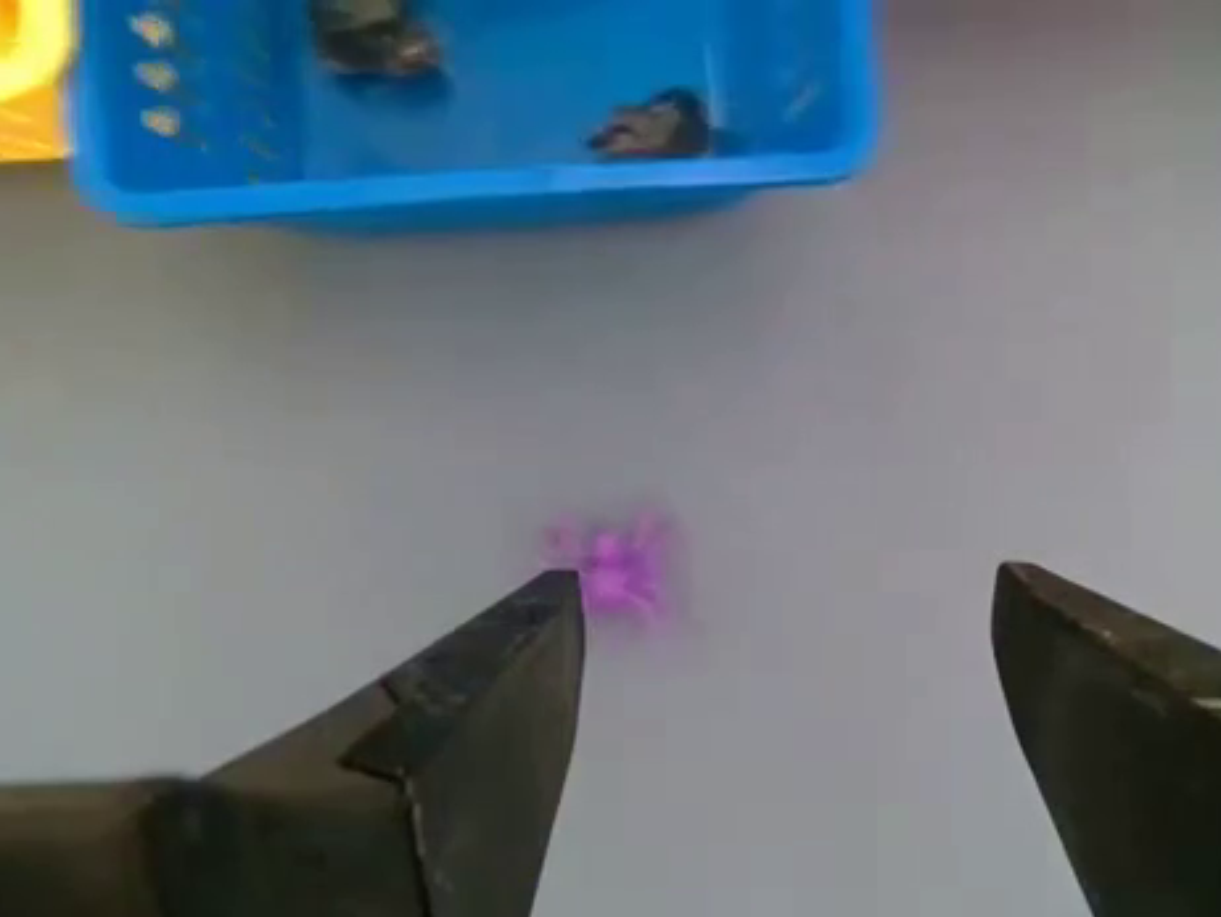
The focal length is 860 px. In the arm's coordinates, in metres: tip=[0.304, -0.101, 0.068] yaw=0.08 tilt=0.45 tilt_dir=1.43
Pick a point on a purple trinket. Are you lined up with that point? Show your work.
Purple trinket: at (622, 561)
Where the gripper would land: (718, 591)
Error right in the picture ≈ -0.021 m
Error up in the picture ≈ 0.007 m
Picture right, in the arm's axes = (cos(yaw), sin(yaw)) = (cos(0.08), sin(0.08)) = (0.997, 0.080)
Picture up, in the arm's axes = (-sin(yaw), cos(yaw)) = (-0.080, 0.997)
Move = error right × picture right + error up × picture up = -0.021 × (0.997, 0.080) + 0.007 × (-0.080, 0.997) = (-0.021, 0.005) m
Goal = tip + move = (0.304, -0.101) + (-0.021, 0.005) = (0.283, -0.096) m
Distance to move = √((-0.021)² + 0.005²) = 0.022 m
Lined up (within 0.02 m)? 0.022 ≥ 0.02, so no
